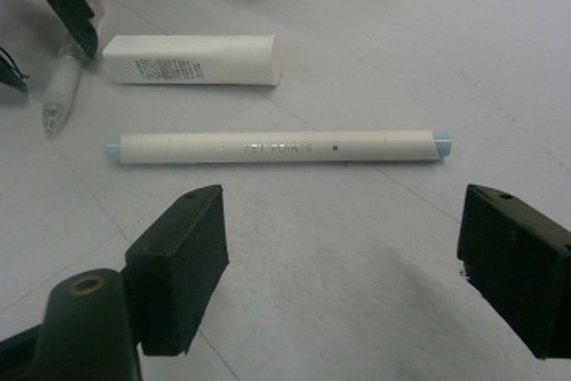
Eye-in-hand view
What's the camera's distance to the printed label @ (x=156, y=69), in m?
0.179
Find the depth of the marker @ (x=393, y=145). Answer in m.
0.147
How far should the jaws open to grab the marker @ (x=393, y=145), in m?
0.012
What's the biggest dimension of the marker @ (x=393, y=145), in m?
0.146
